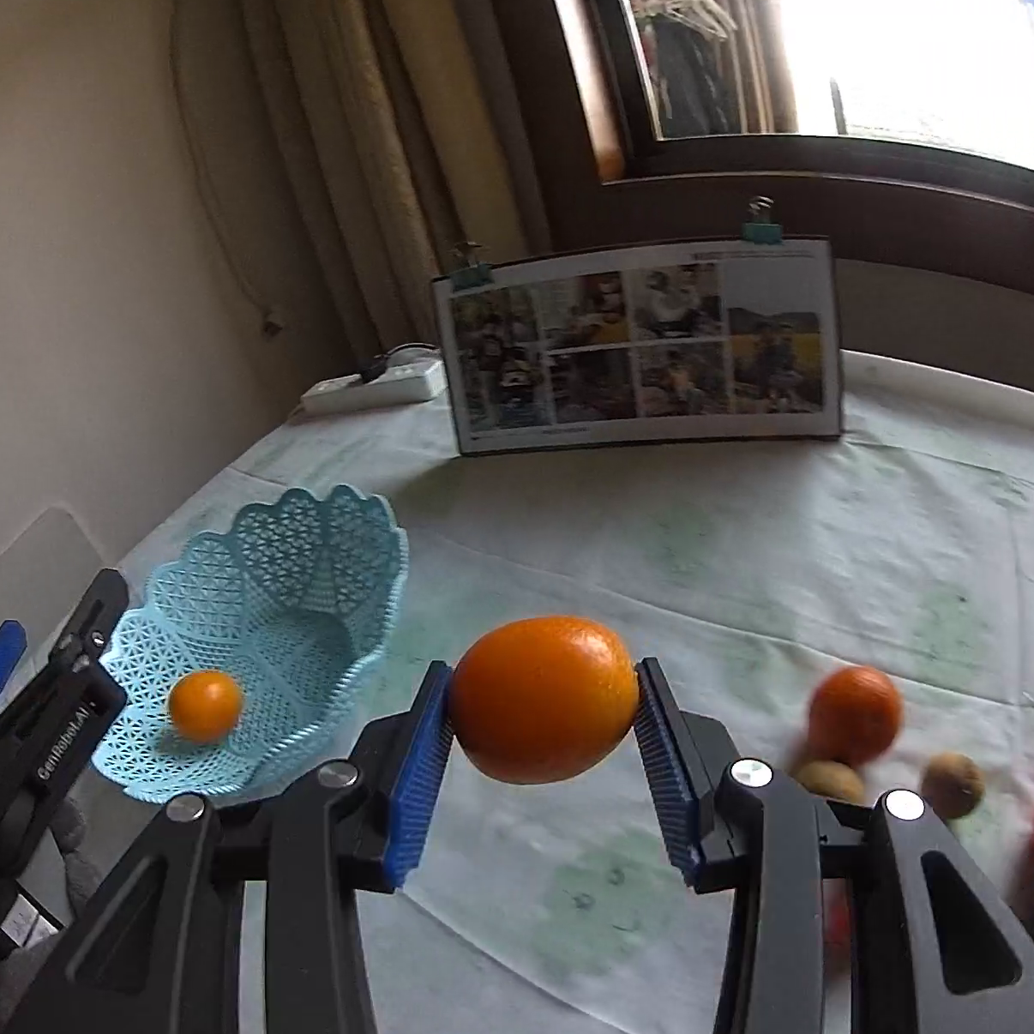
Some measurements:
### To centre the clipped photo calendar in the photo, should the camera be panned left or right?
Right.

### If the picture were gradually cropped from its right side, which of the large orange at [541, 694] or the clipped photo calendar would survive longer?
The large orange.

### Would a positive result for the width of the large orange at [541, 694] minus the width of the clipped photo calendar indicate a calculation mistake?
Yes.

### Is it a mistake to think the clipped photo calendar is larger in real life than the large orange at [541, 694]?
No.

